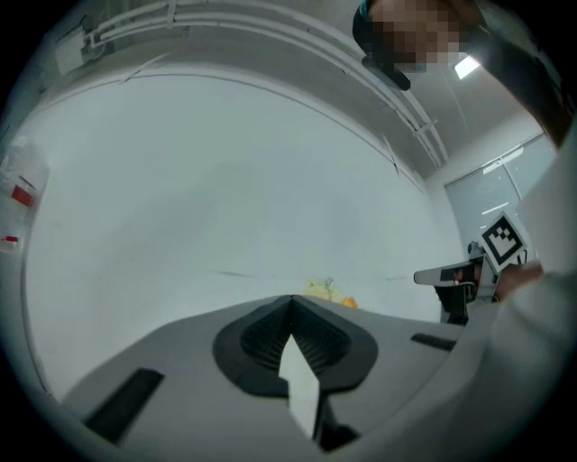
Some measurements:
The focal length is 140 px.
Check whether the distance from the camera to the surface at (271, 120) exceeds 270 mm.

yes

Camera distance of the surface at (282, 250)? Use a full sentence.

Judging by eye, the surface at (282, 250) is 392 mm from the camera.

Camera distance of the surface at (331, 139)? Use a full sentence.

The distance from the camera to the surface at (331, 139) is 642 mm.

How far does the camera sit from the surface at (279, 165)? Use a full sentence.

The depth of the surface at (279, 165) is 461 mm.

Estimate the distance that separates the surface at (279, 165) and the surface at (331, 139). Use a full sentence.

From the surface at (279, 165) to the surface at (331, 139) it is 416 mm.

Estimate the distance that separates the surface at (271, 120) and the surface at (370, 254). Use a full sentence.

The distance from the surface at (271, 120) to the surface at (370, 254) is 734 mm.

